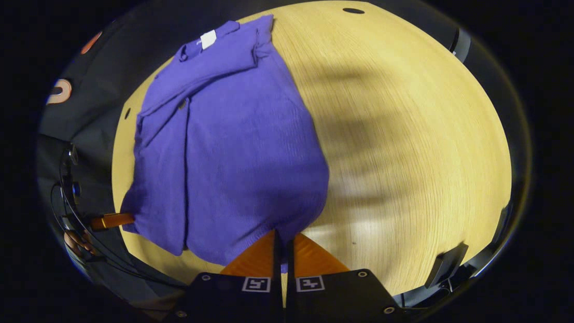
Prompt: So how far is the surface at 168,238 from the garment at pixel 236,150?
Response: about 20.3 cm

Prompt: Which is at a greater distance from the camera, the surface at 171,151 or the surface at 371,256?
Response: the surface at 171,151

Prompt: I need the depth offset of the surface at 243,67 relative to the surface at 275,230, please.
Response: about 5.9 cm

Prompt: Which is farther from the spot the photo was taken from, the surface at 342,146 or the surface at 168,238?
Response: the surface at 168,238

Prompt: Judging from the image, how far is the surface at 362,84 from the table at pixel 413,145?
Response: about 10.0 cm

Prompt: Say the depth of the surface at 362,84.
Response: about 16.6 cm

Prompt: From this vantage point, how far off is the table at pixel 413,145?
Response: about 13.8 cm

